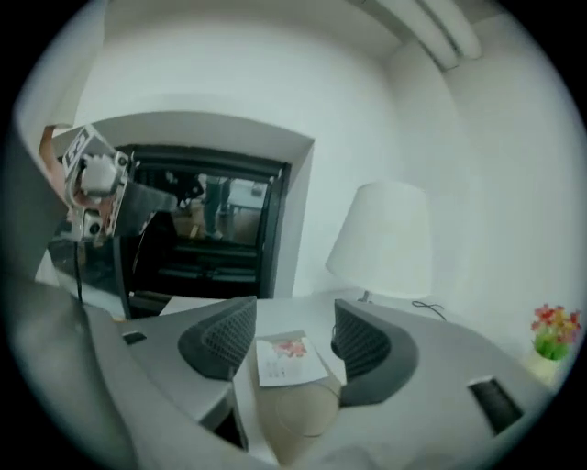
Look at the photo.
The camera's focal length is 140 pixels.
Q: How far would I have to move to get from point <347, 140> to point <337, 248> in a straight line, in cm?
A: 54.0 cm
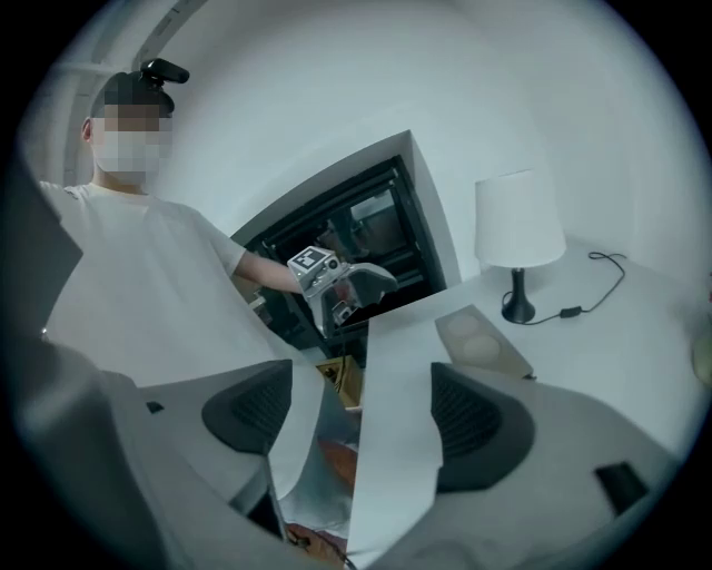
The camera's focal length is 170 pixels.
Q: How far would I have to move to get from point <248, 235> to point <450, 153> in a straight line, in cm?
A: 103.6 cm
